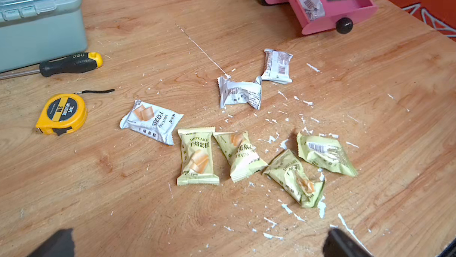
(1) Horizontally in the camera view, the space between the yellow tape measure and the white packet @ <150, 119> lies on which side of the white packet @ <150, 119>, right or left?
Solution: Left
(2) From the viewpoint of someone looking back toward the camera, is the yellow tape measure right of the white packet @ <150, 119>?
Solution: Yes
